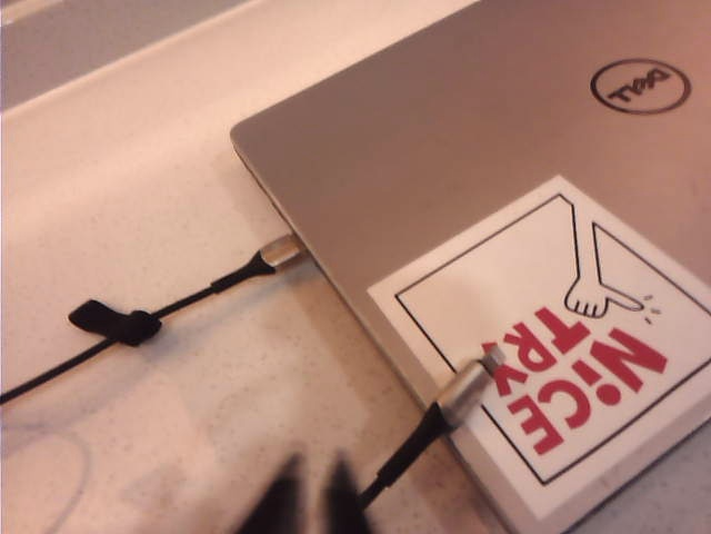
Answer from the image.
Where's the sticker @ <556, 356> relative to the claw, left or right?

Right

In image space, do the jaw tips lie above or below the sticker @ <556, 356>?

Below

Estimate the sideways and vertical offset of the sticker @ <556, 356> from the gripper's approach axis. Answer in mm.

68 mm right, then 21 mm down

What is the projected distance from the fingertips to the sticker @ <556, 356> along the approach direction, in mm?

60 mm

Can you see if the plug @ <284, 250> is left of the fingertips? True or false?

True

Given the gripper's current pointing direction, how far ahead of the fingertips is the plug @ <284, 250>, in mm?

126 mm

